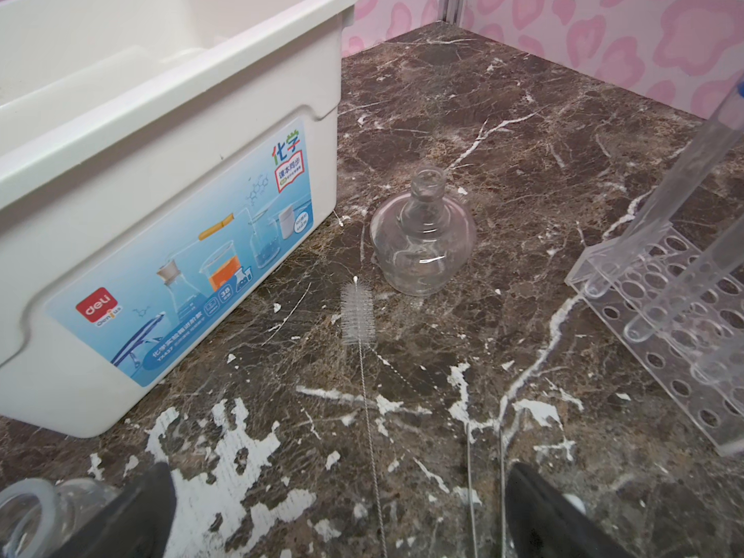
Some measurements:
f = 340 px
To get rid of the part of the white bin @ 98,131 with a single half-width crop, which side should I cut away, left or right?
Left.
To drag the white bin @ 98,131 away from the centre of the photo, which way should it be pulled, left or right?
Left.
